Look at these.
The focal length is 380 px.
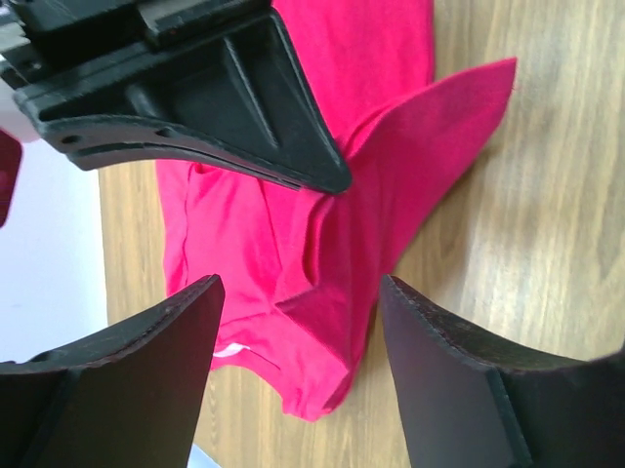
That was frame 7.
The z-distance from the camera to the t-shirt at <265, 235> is thirty-eight centimetres.
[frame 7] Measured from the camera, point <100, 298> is sixty-nine centimetres away.
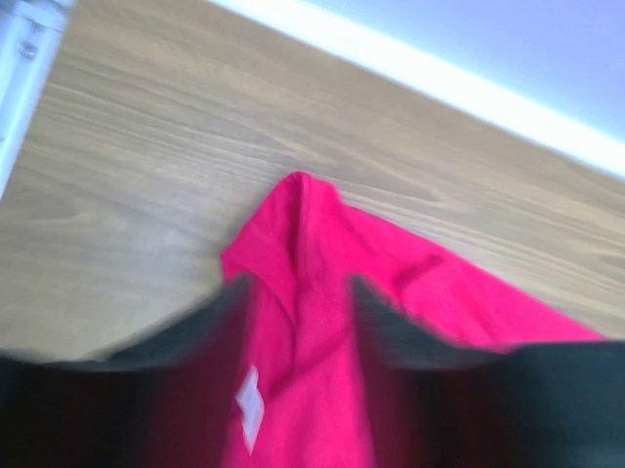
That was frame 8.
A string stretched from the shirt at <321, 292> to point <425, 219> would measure nine centimetres.
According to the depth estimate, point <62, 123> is twenty-two centimetres from the camera.
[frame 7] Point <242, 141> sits fifteen centimetres from the camera.
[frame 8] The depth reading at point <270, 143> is twenty-five centimetres.
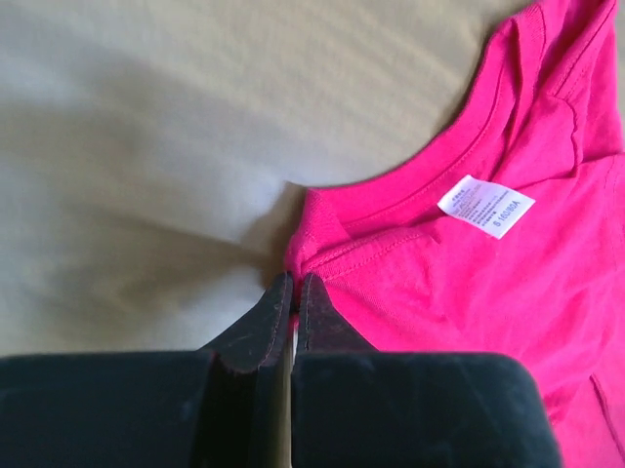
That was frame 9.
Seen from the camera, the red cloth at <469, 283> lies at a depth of twenty-one centimetres.
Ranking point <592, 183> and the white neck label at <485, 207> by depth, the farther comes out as point <592, 183>.
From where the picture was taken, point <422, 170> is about nineteen centimetres away.
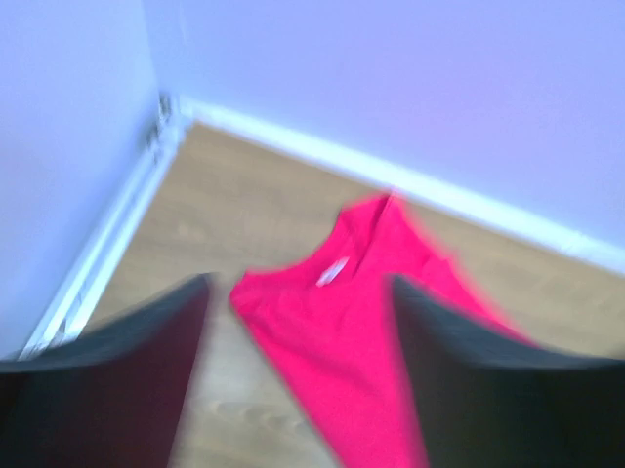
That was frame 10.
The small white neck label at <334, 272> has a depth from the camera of forty-four centimetres.
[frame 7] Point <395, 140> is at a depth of eighteen centimetres.
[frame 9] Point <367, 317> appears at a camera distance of eighteen centimetres.
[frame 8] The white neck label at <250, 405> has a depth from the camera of twenty-four centimetres.
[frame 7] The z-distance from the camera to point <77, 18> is twelve centimetres.
